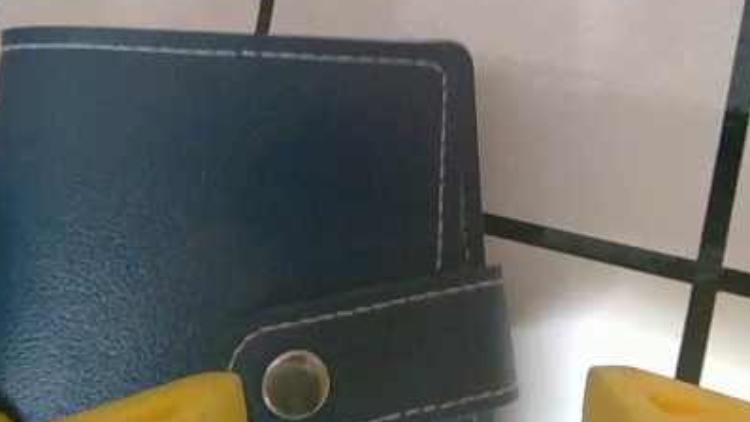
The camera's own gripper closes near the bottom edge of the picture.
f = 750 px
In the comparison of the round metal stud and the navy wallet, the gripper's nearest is the round metal stud.
